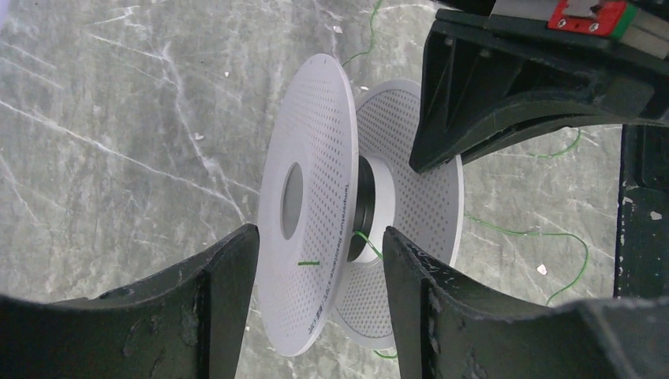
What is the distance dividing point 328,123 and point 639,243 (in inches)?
14.43

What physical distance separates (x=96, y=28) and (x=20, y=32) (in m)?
0.087

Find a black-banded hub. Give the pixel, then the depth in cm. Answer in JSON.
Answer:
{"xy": [364, 204], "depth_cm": 21.9}

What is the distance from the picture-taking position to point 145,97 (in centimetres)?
37.7

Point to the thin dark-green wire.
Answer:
(536, 233)

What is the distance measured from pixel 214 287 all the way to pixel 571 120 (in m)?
0.145

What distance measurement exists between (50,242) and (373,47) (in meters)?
0.408

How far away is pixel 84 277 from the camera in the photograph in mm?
354

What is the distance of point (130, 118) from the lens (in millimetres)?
374

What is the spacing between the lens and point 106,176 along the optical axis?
0.367 metres

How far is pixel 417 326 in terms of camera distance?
0.082 meters

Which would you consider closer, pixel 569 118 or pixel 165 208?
pixel 569 118

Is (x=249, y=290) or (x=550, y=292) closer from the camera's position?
(x=249, y=290)

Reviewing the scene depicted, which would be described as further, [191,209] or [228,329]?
[191,209]

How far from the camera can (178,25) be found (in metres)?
0.387

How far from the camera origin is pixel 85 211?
0.363m

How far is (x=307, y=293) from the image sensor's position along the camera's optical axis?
17.5cm

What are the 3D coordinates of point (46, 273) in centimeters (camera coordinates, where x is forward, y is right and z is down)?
(35.5, -30.3, 8.6)

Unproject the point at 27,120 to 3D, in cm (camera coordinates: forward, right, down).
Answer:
(37.6, -34.2, -7.9)
